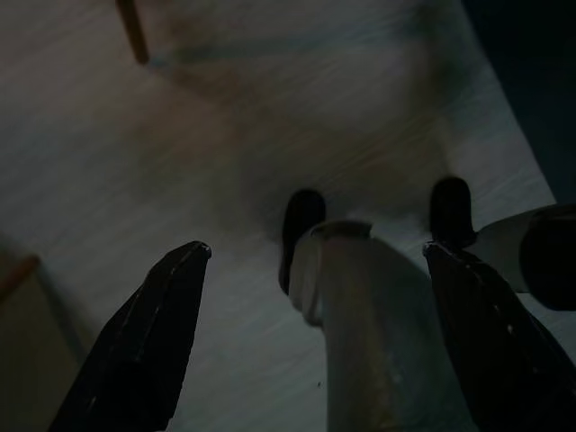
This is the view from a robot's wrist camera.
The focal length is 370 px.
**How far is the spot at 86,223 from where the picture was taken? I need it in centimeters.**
62.4cm.

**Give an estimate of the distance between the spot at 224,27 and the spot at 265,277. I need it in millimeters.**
422mm.

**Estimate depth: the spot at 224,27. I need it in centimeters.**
57.7cm.

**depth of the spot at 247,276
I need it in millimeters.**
651mm.

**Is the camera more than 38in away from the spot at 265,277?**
No.

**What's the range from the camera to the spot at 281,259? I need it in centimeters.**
64.9cm.

